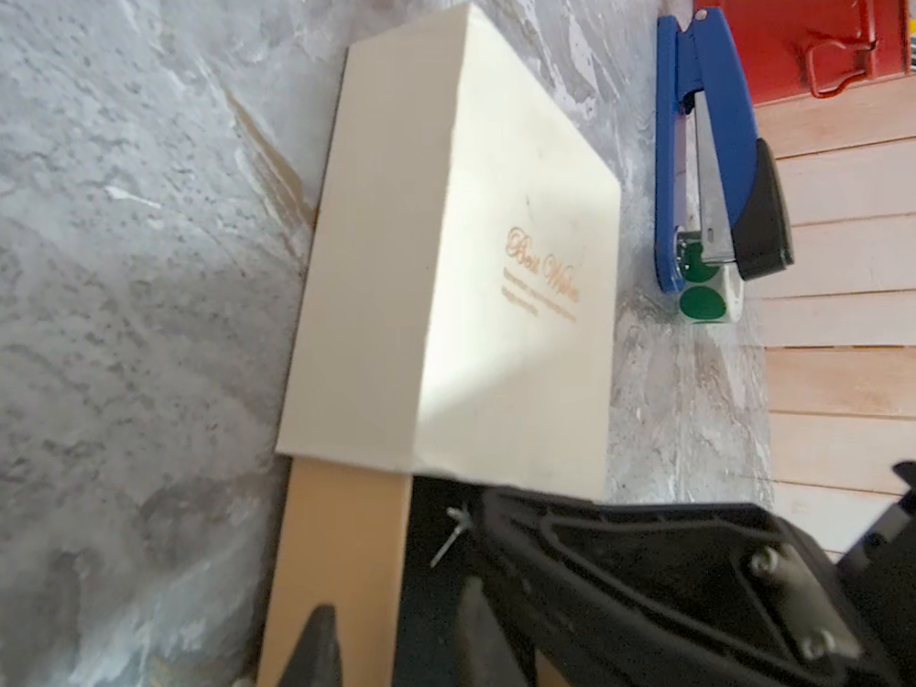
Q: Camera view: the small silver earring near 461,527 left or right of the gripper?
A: right
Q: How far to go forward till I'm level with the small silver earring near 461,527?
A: approx. 3.7 centimeters
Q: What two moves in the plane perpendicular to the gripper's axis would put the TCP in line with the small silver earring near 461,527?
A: right by 1.4 centimeters, down by 2.1 centimeters
